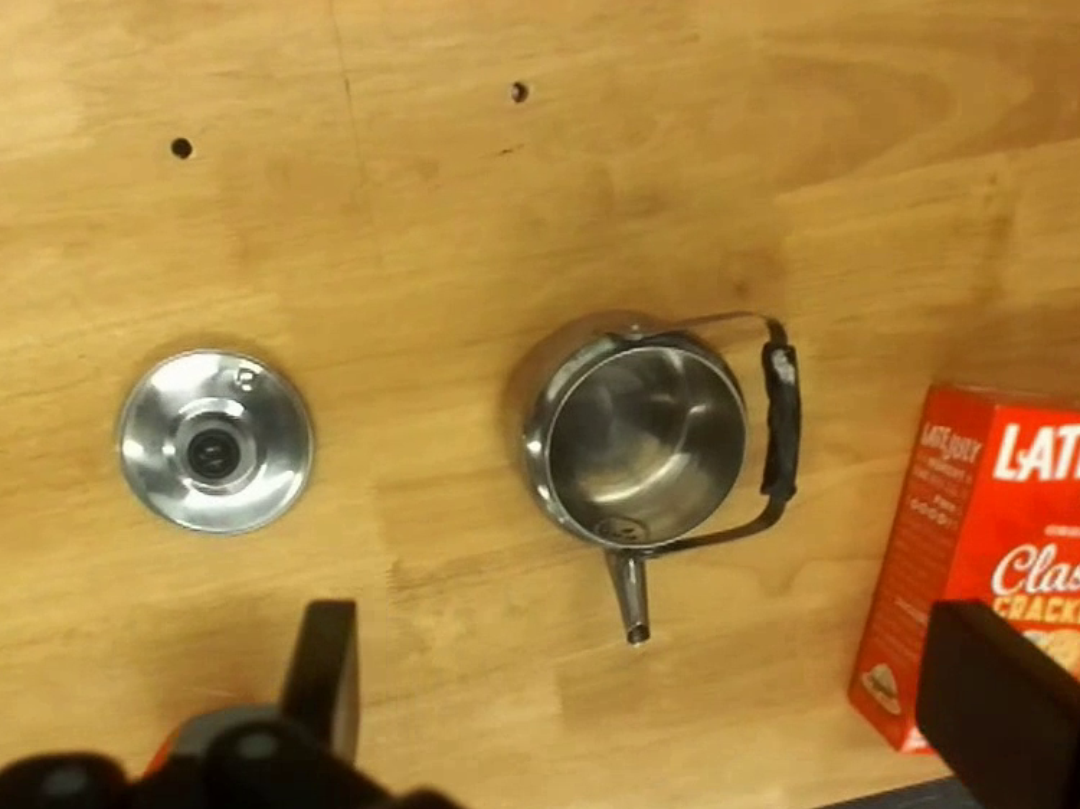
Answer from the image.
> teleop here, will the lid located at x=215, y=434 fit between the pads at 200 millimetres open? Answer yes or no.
Yes
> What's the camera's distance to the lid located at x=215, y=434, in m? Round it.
0.51 metres.
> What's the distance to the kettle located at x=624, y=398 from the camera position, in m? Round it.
The camera is 0.55 metres from the kettle located at x=624, y=398.
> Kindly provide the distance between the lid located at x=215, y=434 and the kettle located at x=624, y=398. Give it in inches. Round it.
It's about 8 inches.
